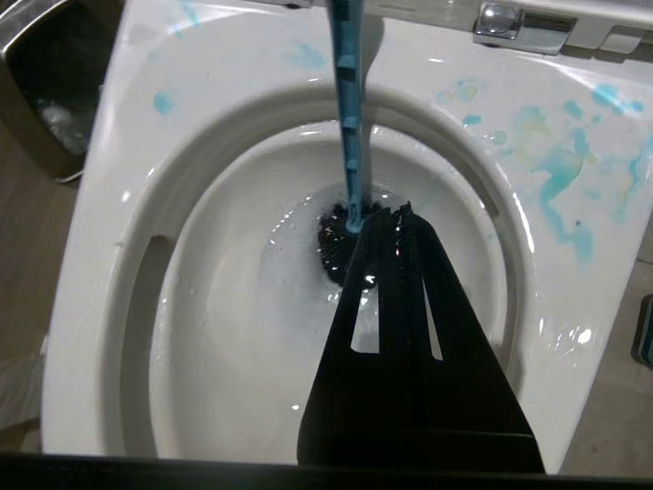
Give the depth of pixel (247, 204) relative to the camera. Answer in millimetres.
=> 415
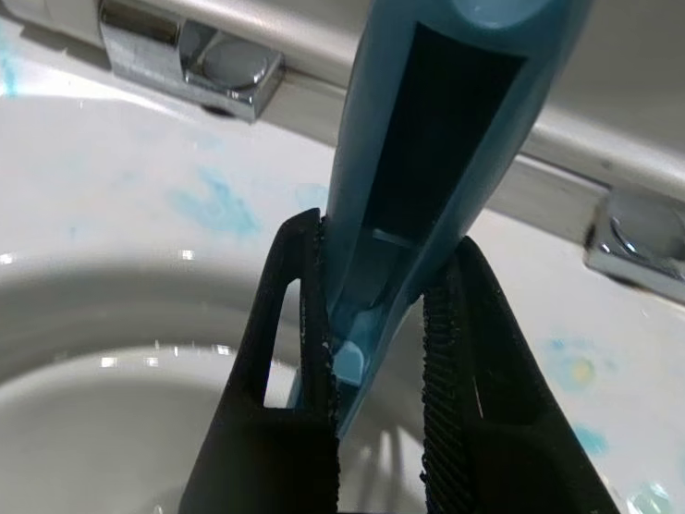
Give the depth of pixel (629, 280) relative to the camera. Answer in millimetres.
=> 185
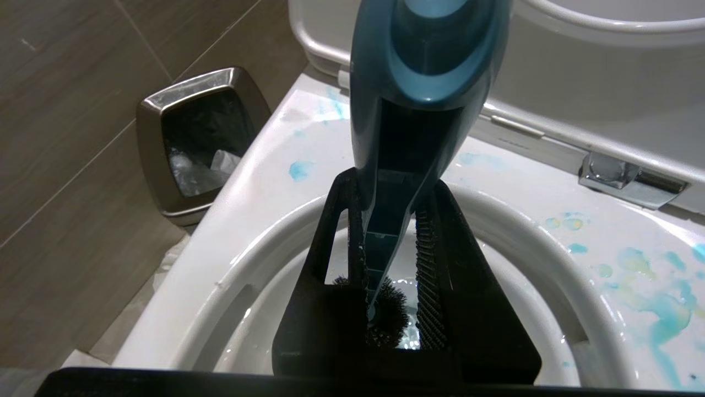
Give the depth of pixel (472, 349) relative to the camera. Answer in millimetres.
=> 68
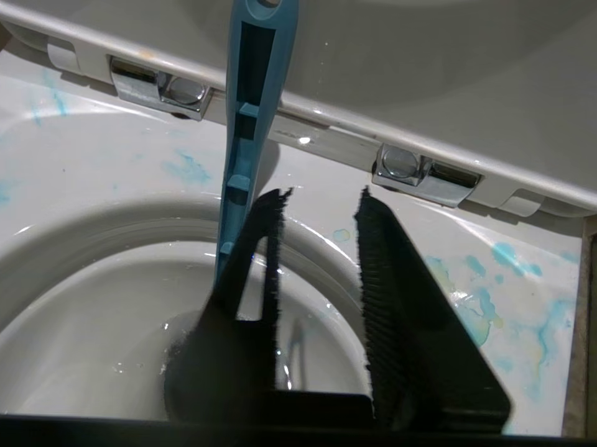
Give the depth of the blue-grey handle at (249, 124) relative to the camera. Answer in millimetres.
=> 189
